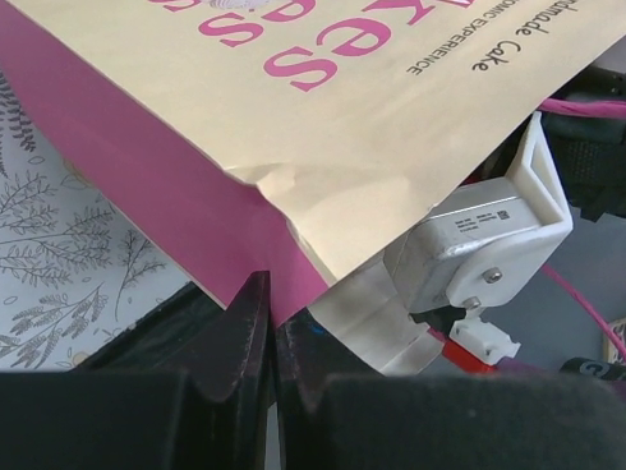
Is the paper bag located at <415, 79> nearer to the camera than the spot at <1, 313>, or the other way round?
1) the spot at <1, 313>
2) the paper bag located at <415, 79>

2

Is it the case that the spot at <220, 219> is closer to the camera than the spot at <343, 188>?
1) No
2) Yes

1

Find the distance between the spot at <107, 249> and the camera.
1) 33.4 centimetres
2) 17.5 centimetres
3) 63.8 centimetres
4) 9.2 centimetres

1

